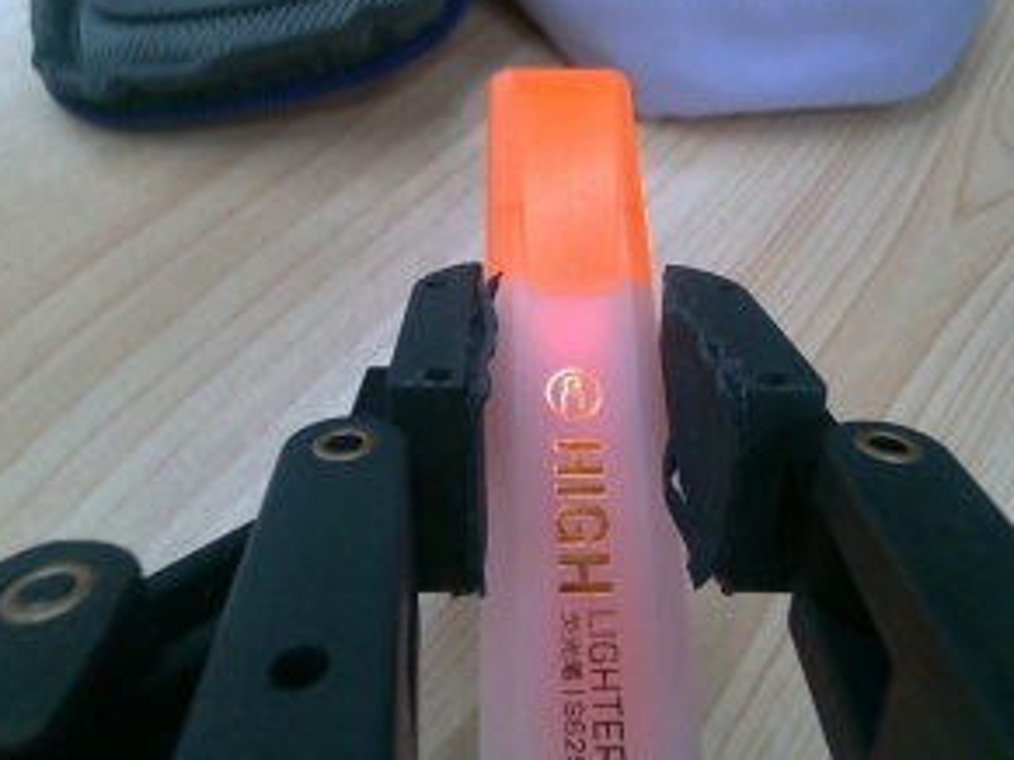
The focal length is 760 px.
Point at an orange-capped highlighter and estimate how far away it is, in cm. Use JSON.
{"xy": [583, 629], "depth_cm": 8.6}
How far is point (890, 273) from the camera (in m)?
0.168
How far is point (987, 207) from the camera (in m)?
0.181
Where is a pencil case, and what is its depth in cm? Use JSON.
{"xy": [221, 19], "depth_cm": 16.0}
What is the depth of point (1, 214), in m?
0.156
